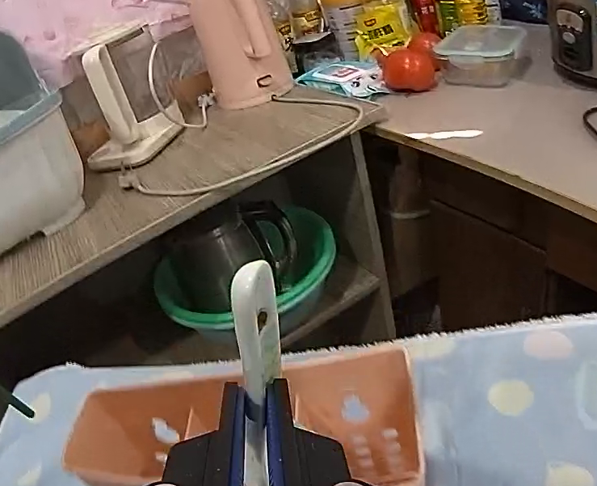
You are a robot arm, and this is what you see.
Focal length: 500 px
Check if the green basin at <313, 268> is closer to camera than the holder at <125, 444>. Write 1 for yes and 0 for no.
0

